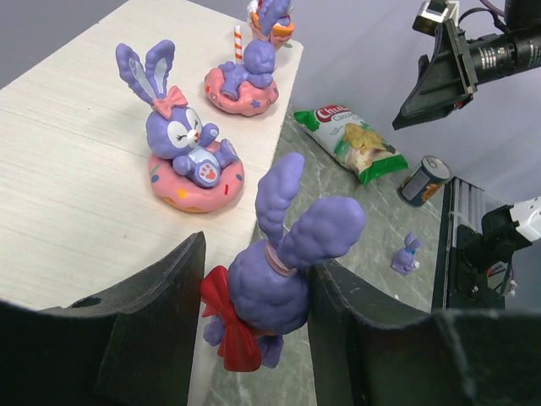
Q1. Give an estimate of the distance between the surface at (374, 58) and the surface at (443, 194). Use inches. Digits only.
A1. 15.7

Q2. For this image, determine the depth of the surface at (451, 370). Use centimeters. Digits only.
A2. 3.4

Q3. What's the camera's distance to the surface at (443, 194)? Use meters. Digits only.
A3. 0.887

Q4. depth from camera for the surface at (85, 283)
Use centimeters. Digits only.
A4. 16.7

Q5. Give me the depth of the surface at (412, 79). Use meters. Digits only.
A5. 0.823

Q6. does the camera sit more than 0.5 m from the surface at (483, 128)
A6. Yes

